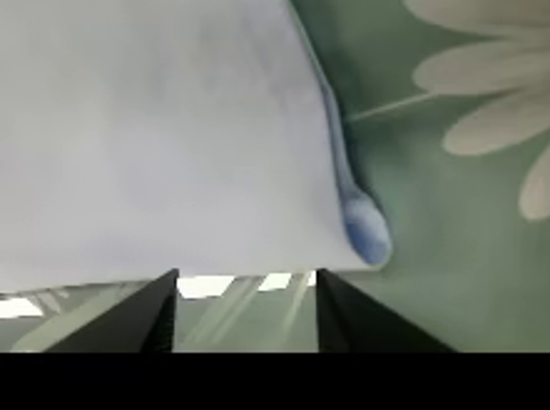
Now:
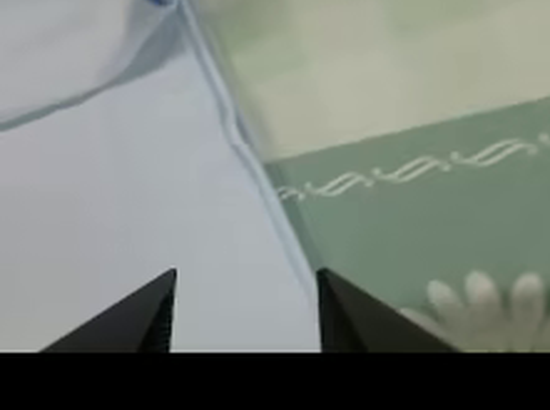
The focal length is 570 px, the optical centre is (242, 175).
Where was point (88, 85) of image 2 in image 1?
out of view
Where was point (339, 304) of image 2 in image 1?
on the gripper
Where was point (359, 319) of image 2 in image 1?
on the gripper
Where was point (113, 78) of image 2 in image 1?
out of view
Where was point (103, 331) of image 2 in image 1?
on the gripper
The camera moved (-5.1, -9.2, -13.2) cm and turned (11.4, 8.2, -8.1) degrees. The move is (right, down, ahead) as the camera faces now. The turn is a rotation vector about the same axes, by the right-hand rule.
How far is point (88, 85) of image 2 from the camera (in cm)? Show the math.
Match in image 1: out of view, so can't triangulate
Depth ~ 32.8 cm
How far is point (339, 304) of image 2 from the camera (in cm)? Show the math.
Match in image 1: it moves with the camera, so can't triangulate
Depth ~ 16.6 cm
